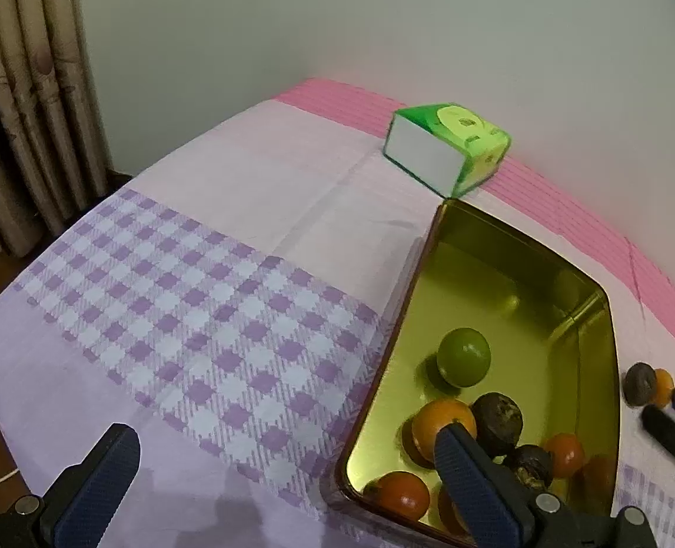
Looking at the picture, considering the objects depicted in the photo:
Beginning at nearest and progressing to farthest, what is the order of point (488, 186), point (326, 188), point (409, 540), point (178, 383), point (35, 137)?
point (409, 540), point (178, 383), point (326, 188), point (488, 186), point (35, 137)

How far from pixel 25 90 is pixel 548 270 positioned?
105.3 cm

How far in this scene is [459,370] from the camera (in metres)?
0.208

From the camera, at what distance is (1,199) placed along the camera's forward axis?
0.615 meters

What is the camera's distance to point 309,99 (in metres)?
0.474

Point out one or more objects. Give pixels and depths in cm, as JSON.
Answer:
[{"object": "green fruit", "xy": [464, 358], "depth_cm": 20.7}, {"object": "gold tin", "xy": [578, 300], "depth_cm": 28.2}, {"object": "checked tablecloth", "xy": [196, 330], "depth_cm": 21.4}]

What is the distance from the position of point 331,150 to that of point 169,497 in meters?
0.353

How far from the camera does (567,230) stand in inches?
15.88

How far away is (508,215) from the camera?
384 millimetres

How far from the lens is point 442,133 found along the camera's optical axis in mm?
337

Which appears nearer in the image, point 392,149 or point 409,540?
point 409,540

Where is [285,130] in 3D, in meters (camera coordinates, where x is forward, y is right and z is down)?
(0.397, -0.056, -0.168)

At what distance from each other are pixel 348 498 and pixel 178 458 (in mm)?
96

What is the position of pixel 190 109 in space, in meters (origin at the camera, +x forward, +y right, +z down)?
(0.697, -0.306, -0.375)

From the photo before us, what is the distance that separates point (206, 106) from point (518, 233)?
0.665 meters

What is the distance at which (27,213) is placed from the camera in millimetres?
730

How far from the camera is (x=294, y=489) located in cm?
16.6

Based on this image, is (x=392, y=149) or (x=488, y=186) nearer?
(x=392, y=149)
